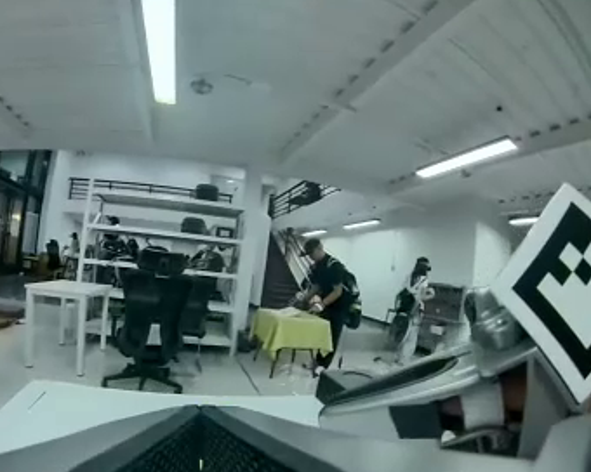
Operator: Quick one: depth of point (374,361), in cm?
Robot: 375.1
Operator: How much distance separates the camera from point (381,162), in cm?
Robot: 416.8
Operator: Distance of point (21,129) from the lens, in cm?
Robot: 230.8
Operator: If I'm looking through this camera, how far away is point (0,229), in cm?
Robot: 303.3
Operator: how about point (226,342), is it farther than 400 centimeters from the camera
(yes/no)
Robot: no
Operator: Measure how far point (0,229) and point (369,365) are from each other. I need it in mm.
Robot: 7018
